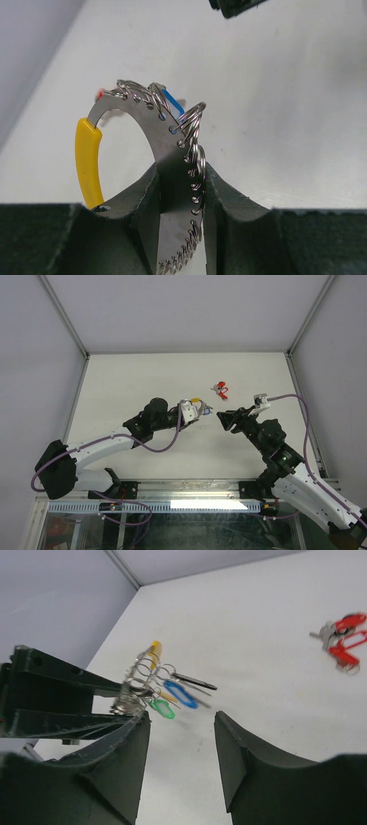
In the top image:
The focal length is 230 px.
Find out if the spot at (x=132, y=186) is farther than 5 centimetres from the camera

Yes.

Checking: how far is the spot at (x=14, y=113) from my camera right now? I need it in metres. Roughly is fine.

0.52 metres.

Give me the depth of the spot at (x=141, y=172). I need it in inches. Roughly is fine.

14 inches.

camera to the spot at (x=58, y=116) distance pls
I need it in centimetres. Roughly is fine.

47 centimetres.

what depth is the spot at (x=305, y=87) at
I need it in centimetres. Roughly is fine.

33 centimetres.

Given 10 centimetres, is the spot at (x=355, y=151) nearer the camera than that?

No.

